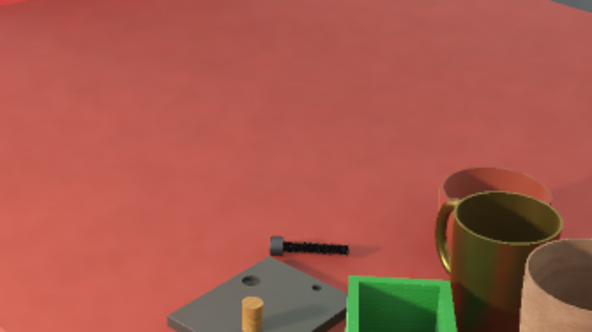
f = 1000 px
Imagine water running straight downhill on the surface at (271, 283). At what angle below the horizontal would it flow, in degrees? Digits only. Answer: 0
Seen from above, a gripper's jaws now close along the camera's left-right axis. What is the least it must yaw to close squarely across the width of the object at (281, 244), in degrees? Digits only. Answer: 87
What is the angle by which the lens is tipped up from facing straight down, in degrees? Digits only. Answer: 63
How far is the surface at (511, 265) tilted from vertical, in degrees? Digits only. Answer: 3
